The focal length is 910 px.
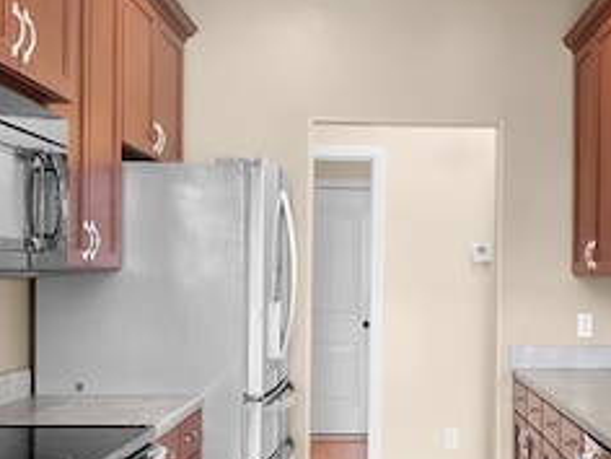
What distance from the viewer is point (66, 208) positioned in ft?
8.50

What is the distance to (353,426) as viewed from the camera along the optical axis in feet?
24.2

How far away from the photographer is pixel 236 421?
332 cm

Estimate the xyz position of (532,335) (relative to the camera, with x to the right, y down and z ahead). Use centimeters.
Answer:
(107, 50, 419)

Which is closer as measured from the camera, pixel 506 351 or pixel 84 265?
pixel 84 265

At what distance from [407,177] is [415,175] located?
0.05 m

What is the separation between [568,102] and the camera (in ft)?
13.9

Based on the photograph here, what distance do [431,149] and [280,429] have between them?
2.35 meters

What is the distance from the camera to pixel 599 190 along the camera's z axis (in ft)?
12.2

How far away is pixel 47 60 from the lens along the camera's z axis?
2.39m

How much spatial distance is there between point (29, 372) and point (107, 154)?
853 millimetres

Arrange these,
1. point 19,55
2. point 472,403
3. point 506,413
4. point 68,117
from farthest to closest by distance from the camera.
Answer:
point 472,403, point 506,413, point 68,117, point 19,55

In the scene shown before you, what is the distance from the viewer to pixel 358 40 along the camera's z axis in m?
4.34

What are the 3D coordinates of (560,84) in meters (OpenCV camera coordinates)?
(1.21, -0.68, 4.26)

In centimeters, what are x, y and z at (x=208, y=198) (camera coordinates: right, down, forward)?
(-33, -10, 339)

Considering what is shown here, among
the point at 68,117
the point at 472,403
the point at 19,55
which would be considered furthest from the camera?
the point at 472,403

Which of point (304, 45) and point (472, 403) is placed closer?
point (304, 45)

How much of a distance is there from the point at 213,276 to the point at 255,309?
189mm

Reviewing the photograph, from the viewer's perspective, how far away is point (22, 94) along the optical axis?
7.98ft

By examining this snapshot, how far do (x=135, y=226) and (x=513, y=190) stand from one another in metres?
1.79

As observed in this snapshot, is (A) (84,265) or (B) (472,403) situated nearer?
(A) (84,265)

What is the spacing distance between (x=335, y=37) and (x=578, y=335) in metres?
1.79

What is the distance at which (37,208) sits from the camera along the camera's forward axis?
240 cm
